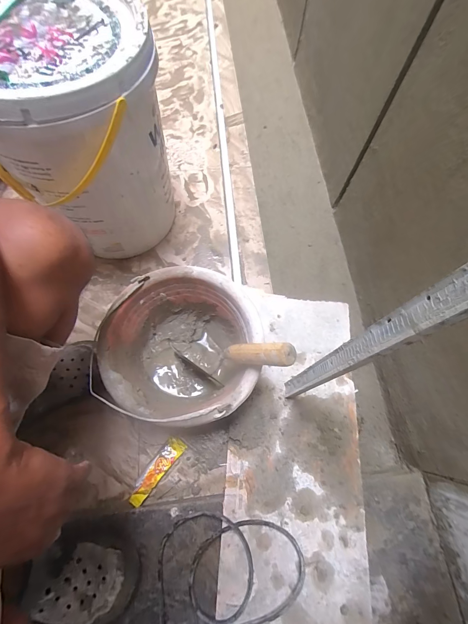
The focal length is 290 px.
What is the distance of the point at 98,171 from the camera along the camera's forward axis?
445 millimetres

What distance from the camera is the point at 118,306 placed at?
46.7 cm

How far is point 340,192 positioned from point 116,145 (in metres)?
0.55

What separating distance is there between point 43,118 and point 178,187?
16.90 inches

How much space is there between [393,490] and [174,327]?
49.4 centimetres

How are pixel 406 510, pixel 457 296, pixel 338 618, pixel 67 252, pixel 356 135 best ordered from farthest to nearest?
pixel 356 135 > pixel 406 510 > pixel 338 618 > pixel 67 252 > pixel 457 296

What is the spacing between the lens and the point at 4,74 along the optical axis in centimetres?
35.7

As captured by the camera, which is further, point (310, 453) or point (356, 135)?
point (356, 135)

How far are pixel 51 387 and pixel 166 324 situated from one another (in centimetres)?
22.9

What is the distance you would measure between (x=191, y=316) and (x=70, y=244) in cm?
31.7

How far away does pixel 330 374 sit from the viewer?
0.37 m

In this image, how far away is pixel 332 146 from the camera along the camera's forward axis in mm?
783

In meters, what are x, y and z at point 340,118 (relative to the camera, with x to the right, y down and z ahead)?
(0.271, -0.493, 0.744)

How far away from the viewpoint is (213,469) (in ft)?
1.77

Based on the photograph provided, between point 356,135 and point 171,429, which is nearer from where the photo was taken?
point 171,429

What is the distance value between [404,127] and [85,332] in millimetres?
713

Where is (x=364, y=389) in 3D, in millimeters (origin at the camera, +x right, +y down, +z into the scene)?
(286, 170, 645)

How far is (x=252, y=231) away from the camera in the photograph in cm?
72.1

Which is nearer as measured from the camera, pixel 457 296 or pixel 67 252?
pixel 457 296

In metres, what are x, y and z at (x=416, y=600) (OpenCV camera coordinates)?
(0.288, 0.454, 0.461)

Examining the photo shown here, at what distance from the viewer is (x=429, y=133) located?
0.44m

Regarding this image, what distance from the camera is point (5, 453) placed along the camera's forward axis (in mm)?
210

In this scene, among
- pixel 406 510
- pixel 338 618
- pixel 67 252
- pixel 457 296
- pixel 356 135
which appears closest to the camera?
pixel 457 296
